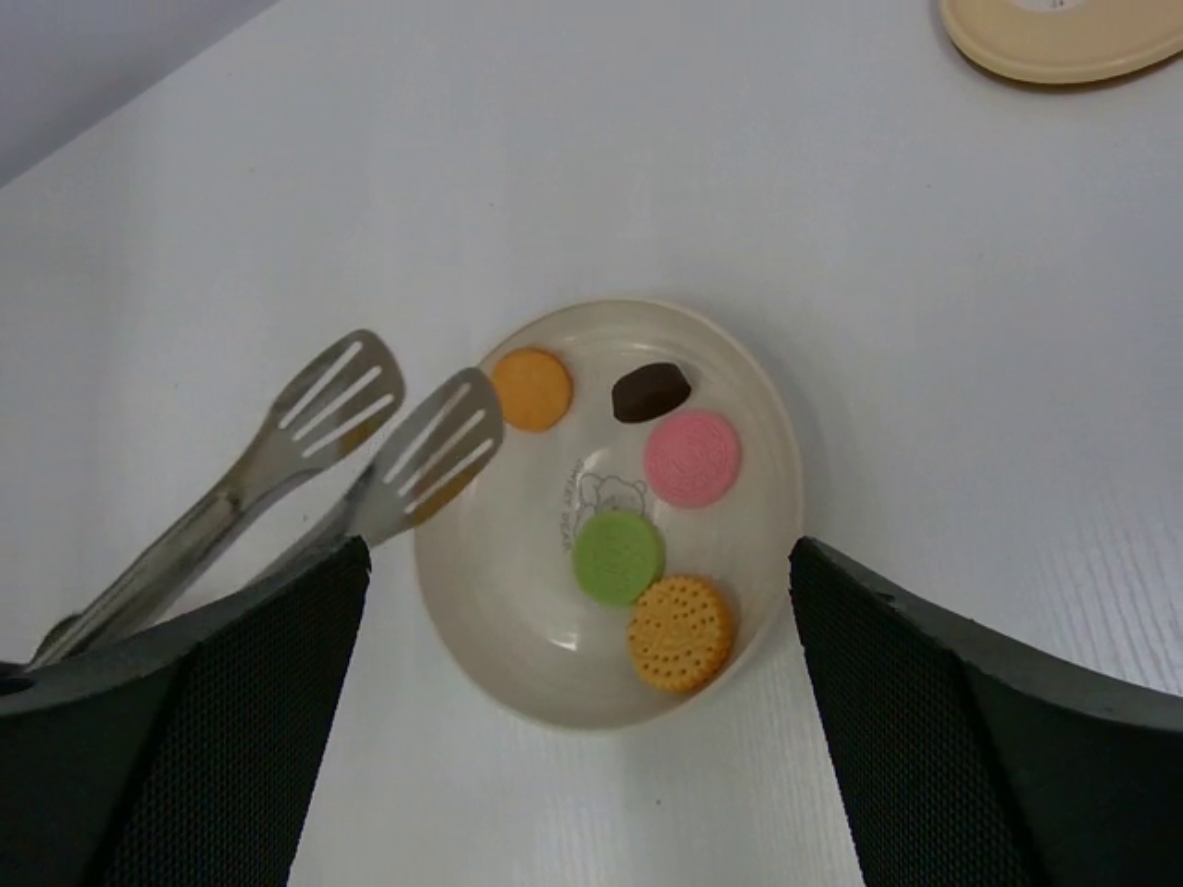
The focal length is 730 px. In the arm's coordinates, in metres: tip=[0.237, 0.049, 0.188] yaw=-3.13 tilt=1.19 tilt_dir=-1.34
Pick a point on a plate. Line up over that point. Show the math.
Plate: pixel (769, 538)
Where the gripper would land: (775, 594)
Offset right in the image: about -0.003 m
Offset up in the image: about 0.023 m
Image right, in the arm's axes = (cos(yaw), sin(yaw)) = (cos(-3.13), sin(-3.13)) = (-1.000, -0.012)
Image up, in the arm's axes = (-sin(yaw), cos(yaw)) = (0.012, -1.000)
Move = offset right * image right + offset up * image up = -0.003 * (-1.000, -0.012) + 0.023 * (0.012, -1.000) = (0.003, -0.023) m
New position = tip + move = (0.237, 0.049) + (0.003, -0.023) = (0.240, 0.026) m
Distance to move = sqrt(0.003^2 + (-0.023)^2) = 0.023 m
Already lined up (within 0.02 m)? 0.023 >= 0.02, so no
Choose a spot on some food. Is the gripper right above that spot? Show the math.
Food: pixel (694, 459)
Where the gripper would land: (775, 594)
Offset right in the image: about -0.033 m
Offset up in the image: about 0.059 m
Image right, in the arm's axes = (cos(yaw), sin(yaw)) = (cos(-3.13), sin(-3.13)) = (-1.000, -0.012)
Image up, in the arm's axes = (-sin(yaw), cos(yaw)) = (0.012, -1.000)
Move = offset right * image right + offset up * image up = -0.033 * (-1.000, -0.012) + 0.059 * (0.012, -1.000) = (0.034, -0.059) m
New position = tip + move = (0.237, 0.049) + (0.034, -0.059) = (0.271, -0.010) m
Distance to move = sqrt(0.034^2 + (-0.059)^2) = 0.068 m
Lined up (within 0.02 m)? 0.068 >= 0.02, so no
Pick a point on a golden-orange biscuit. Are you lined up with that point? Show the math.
Golden-orange biscuit: pixel (677, 634)
Where the gripper would land: (775, 594)
Offset right in the image: about -0.039 m
Offset up in the image: about -0.017 m
Image right, in the arm's axes = (cos(yaw), sin(yaw)) = (cos(-3.13), sin(-3.13)) = (-1.000, -0.012)
Image up, in the arm's axes = (-sin(yaw), cos(yaw)) = (0.012, -1.000)
Move = offset right * image right + offset up * image up = -0.039 * (-1.000, -0.012) + (-0.017) * (0.012, -1.000) = (0.039, 0.017) m
New position = tip + move = (0.237, 0.049) + (0.039, 0.017) = (0.276, 0.066) m
Distance to move = sqrt(0.039^2 + 0.017^2) = 0.043 m
Lined up (within 0.02 m)? 0.043 >= 0.02, so no
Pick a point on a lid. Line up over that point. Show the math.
Lid: pixel (1061, 36)
Where the gripper would land: (775, 594)
Offset right in the image: about 0.130 m
Offset up in the image: about 0.217 m
Image right, in the arm's axes = (cos(yaw), sin(yaw)) = (cos(-3.13), sin(-3.13)) = (-1.000, -0.012)
Image up, in the arm's axes = (-sin(yaw), cos(yaw)) = (0.012, -1.000)
Move = offset right * image right + offset up * image up = 0.130 * (-1.000, -0.012) + 0.217 * (0.012, -1.000) = (-0.127, -0.219) m
New position = tip + move = (0.237, 0.049) + (-0.127, -0.219) = (0.110, -0.170) m
Distance to move = sqrt((-0.127)^2 + (-0.219)^2) = 0.253 m
Already lined up (within 0.02 m)? 0.253 >= 0.02, so no
